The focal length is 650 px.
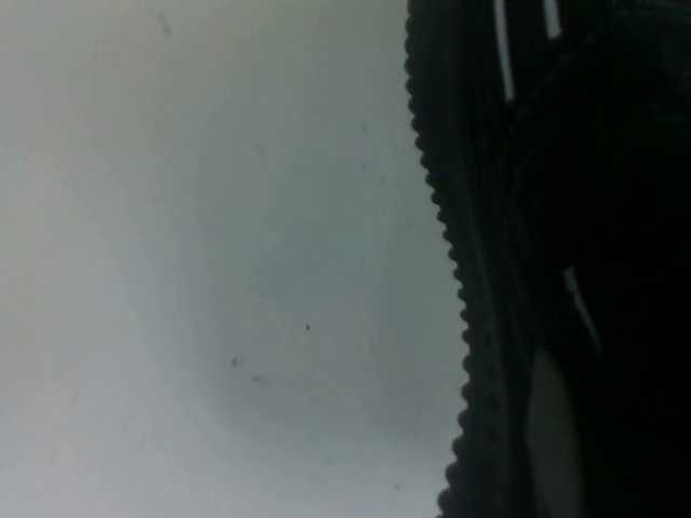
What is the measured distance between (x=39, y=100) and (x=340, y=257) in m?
0.14

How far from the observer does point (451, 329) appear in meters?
0.26

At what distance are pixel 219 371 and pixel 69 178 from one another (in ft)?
0.32

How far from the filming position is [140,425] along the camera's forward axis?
251 mm

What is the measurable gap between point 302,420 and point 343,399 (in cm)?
1.8

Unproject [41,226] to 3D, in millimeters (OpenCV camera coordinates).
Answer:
(-116, -16, 257)

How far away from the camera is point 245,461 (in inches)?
9.89

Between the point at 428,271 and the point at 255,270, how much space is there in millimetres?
69

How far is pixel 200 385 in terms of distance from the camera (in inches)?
9.94

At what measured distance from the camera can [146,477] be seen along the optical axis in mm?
249

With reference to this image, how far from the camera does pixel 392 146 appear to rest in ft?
0.86

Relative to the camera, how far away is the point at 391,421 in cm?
25.4

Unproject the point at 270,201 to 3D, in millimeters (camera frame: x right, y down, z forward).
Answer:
(-26, -26, 260)

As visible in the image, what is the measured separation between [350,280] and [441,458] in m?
0.08

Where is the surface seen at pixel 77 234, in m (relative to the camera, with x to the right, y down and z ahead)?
(-0.102, -0.012, 0.256)

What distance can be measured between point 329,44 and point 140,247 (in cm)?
11.2

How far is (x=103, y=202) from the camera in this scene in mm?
258

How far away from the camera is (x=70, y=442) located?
25.0 cm
